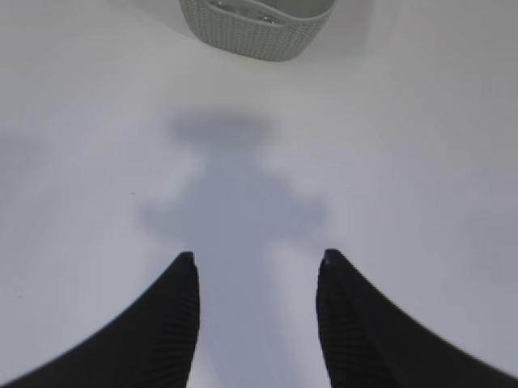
- Would you need to slide right to line up with the basket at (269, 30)?
- yes
- Measured only along the gripper's pointing direction, how far away from the fingertips is the basket? Roughly is fine. Tell me briefly.
- Around 28 cm to go.
- Does pointing the jaws straight at the basket require an upward or a downward shift in the gripper camera image? Tell me briefly.
- Up, as the camera sees it.
